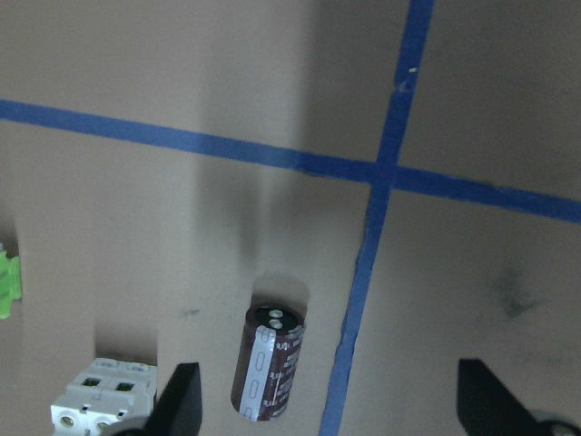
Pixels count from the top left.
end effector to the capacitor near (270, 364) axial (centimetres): 3
